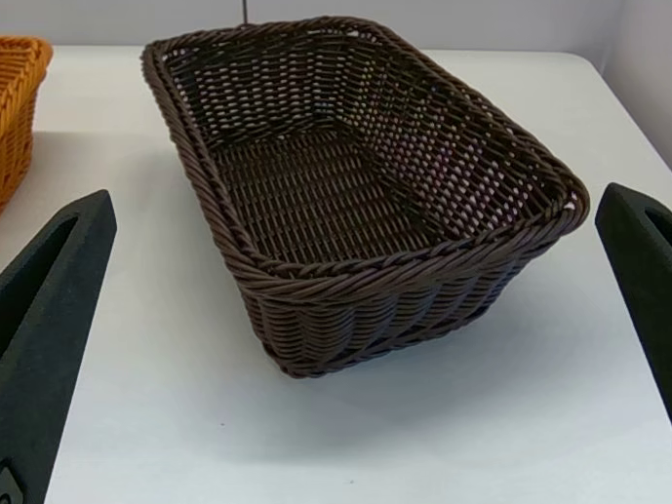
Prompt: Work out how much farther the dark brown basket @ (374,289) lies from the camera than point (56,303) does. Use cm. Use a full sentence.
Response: Relative to point (56,303), the dark brown basket @ (374,289) is further back by 19.1 cm.

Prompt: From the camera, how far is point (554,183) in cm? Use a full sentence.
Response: From where the picture was taken, point (554,183) is about 33.8 cm away.

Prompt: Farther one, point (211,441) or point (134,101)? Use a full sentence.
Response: In this photo, of point (211,441) and point (134,101), the more distant one is point (134,101).

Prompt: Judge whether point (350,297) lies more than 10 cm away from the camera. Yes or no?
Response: Yes.

